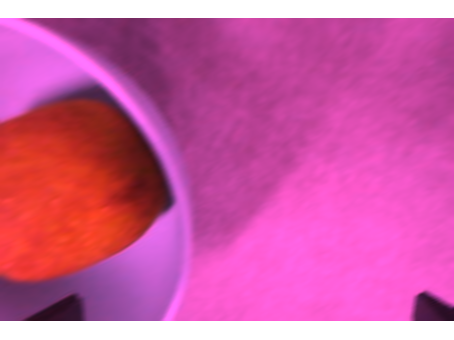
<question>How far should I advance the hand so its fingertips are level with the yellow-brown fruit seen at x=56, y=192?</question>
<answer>About 2.4 cm, forward only.</answer>
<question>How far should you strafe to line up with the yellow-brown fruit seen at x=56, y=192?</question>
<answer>5.9 cm to the left or so.</answer>
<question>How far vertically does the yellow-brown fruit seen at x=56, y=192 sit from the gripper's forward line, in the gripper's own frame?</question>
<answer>Target offset 2.5 cm up.</answer>
